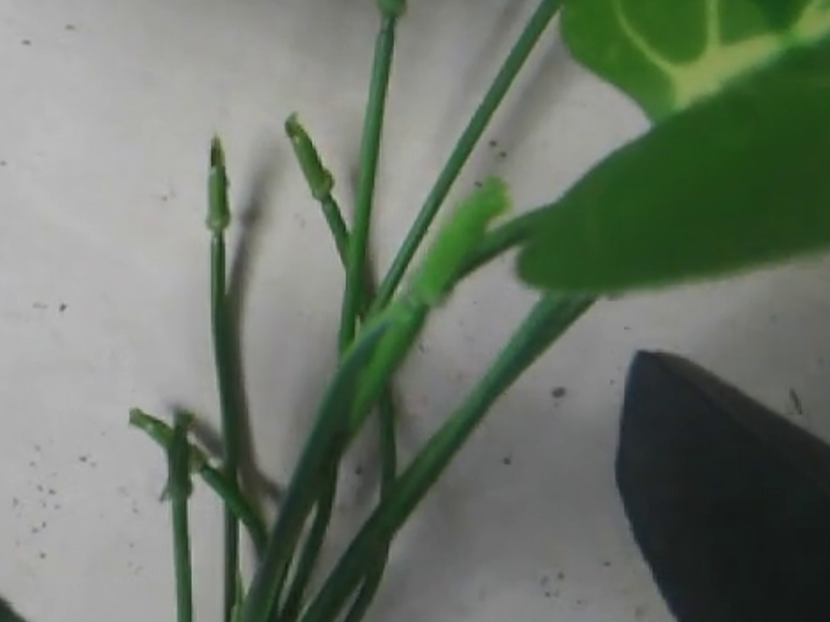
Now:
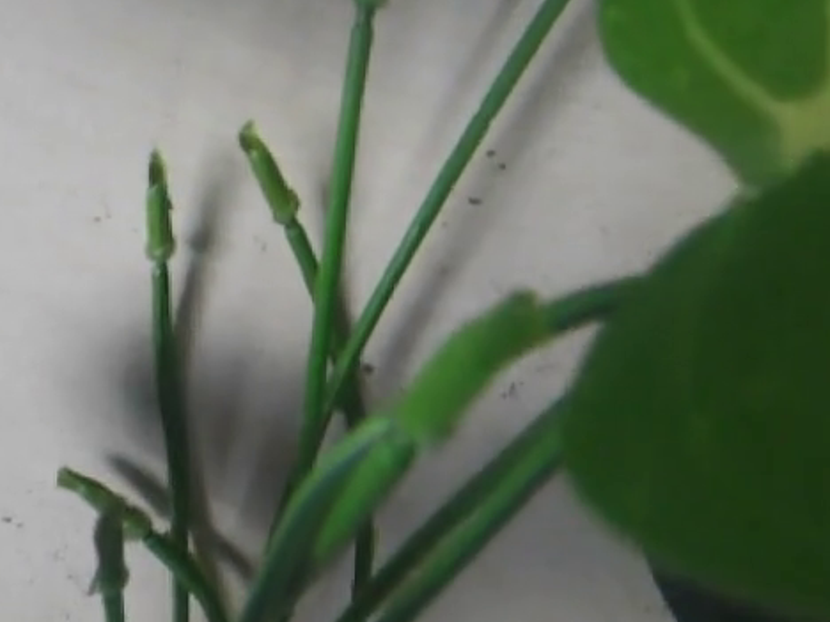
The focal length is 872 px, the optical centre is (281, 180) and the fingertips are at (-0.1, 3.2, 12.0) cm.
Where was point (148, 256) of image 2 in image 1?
[207, 226]
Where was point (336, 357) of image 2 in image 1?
[363, 315]
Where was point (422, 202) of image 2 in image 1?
[436, 182]
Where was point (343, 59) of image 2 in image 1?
[370, 60]
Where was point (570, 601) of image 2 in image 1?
[567, 538]
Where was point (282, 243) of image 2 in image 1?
[319, 217]
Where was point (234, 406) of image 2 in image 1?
[277, 359]
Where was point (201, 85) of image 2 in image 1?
[252, 85]
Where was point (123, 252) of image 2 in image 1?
[184, 226]
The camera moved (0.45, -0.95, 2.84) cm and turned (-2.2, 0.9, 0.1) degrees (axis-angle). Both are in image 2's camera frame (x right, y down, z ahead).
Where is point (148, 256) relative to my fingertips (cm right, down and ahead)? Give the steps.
Same point in image 1: (207, 226)
Lens distortion: small
With the camera's turn undone = (207, 226) rotated by (2.2, -0.9, -0.1) degrees = (193, 193)
Shift in y = 193 − 256 = -63 px
Pixels from centre = 193 − 180 = 13 px
Depth = (focal length × move down − pixels from centre × move ahead) ÷ shift = (872 × (-0.95) − 13 × 2.84) ÷ (-63) = (-828.4 − 36.92) ÷ (-63) = -865.32 ÷ (-63) = 13.7 cm
Right of the camera = (x − centre x) × depth ÷ focal length = (148 − 281) × 13.7 ÷ 872 = -2.1 cm
Down from the camera = (y − centre y) × depth ÷ focal length = (256 − 180) × 13.7 ÷ 872 = 1.2 cm
Offset = (right, down, depth) − fingertips = (-2.1, 1.2, 13.7) − (-0.1, 3.2, 12.0) = (-2.0, -2.0, 1.7) cm
Between the fingers? no
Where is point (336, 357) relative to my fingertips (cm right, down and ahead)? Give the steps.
Same point in image 1: (363, 315)
Lens distortion: small
With the camera's turn undone = (363, 315) rotated by (2.2, -0.9, -0.1) degrees = (349, 281)
Shift in y = 281 − 357 = -76 px
Pixels from centre = 281 − 180 = 101 px
Depth = (focal length × move down − pixels from centre × move ahead) ÷ shift = (872 × (-0.95) − 101 × 2.84) ÷ (-76) = (-828.4 − 286.84) ÷ (-76) = -1115.24 ÷ (-76) = 14.7 cm
Right of the camera = (x − centre x) × depth ÷ focal length = (336 − 281) × 14.7 ÷ 872 = 0.9 cm
Down from the camera = (y − centre y) × depth ÷ focal length = (357 − 180) × 14.7 ÷ 872 = 3.0 cm
Offset = (right, down, depth) − fingertips = (0.9, 3.0, 14.7) − (-0.1, 3.2, 12.0) = (1.0, -0.2, 2.7) cm
Between the fingers? no
